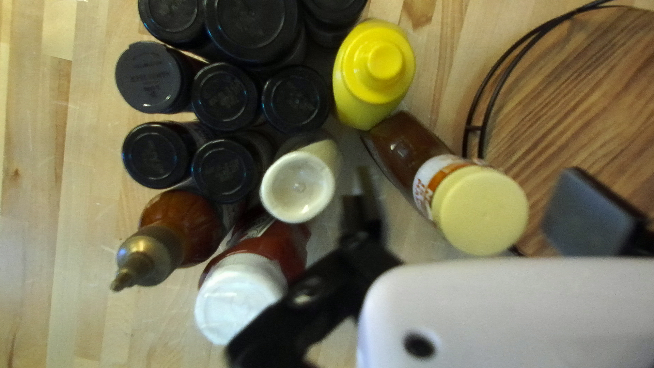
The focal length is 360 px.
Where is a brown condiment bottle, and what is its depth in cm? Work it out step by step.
Location: (173, 243)
Endpoints: (116, 260), (216, 210)
Span in the image = sqrt((216 - 116)**2 + (260 - 210)**2) = 112 px
Physical span ~ 6.9 cm
Depth = focal length * physical span / span in the image = 360 * 6.9 / 112 = 22.2 cm
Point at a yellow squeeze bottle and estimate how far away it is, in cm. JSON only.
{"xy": [375, 60], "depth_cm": 17.7}
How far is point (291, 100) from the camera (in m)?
0.224
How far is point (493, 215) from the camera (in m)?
0.140
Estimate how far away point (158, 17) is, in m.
0.218
